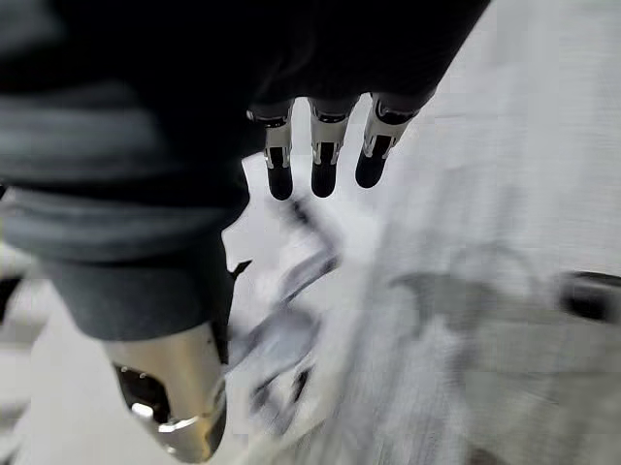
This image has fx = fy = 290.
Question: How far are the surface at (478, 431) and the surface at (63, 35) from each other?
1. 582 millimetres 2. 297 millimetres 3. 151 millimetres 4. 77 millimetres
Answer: 1.

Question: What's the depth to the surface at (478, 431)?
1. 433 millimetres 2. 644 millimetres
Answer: 1.

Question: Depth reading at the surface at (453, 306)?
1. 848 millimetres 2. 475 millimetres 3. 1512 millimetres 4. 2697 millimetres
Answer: 2.

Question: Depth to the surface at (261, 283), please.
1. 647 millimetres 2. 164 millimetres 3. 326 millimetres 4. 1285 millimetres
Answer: 3.

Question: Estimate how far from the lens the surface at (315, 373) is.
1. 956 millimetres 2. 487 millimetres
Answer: 2.

